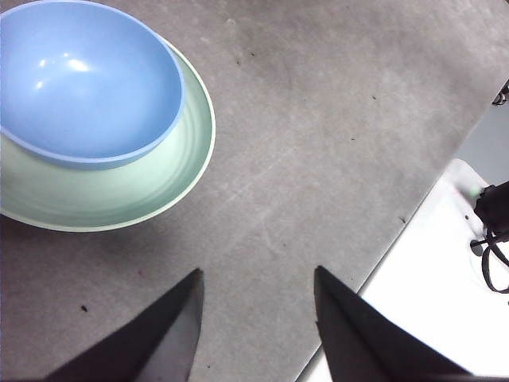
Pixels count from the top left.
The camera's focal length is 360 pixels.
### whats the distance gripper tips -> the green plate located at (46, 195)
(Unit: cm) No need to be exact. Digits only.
19

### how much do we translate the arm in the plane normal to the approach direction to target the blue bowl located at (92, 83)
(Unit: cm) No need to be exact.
left: 13; up: 5

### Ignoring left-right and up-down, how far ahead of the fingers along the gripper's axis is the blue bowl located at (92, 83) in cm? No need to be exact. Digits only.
20

